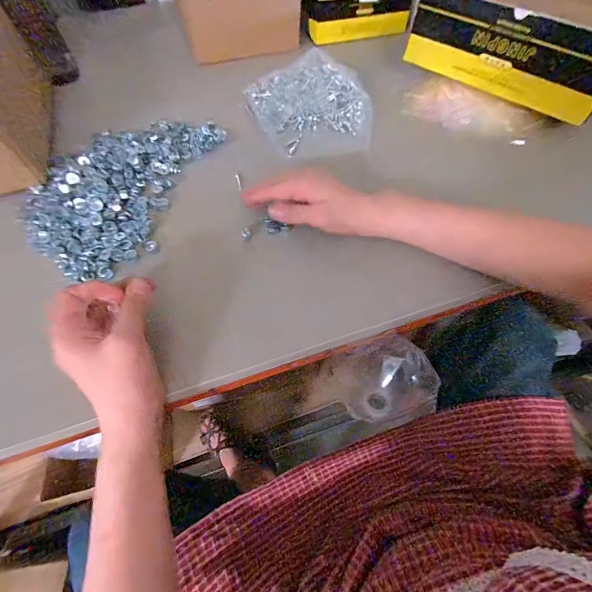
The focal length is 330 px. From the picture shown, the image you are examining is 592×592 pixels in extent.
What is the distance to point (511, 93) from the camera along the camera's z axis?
0.49m

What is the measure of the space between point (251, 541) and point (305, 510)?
3.00 inches

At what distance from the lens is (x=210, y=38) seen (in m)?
0.64

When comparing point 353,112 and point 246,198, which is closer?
point 246,198

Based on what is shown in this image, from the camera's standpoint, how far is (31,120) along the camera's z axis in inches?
18.16

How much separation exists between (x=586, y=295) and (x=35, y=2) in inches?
35.22

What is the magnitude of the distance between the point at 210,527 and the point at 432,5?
0.80 meters

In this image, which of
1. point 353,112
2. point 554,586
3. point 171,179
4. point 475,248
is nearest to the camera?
point 554,586

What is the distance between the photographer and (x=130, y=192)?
0.43 metres

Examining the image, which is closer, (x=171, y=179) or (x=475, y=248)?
(x=475, y=248)

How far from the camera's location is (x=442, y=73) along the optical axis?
0.53m

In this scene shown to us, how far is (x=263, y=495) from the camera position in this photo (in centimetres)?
44.7

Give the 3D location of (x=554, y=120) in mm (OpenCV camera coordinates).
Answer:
(368, -250, 465)

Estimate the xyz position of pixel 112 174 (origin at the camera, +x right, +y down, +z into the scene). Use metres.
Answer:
(-0.244, -0.162, 0.436)

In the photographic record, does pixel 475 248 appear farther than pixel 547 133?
No

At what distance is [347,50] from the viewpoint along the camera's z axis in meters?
0.65

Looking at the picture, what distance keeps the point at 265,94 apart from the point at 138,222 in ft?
0.99

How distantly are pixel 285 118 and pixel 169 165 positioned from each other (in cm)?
19.9

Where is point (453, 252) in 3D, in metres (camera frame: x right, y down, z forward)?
(0.179, -0.049, 0.372)

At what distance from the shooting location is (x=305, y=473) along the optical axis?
1.532 ft

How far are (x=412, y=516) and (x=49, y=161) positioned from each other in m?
0.68

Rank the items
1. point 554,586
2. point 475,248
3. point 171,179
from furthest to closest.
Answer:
1. point 171,179
2. point 475,248
3. point 554,586

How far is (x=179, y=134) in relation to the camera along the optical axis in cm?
50.1
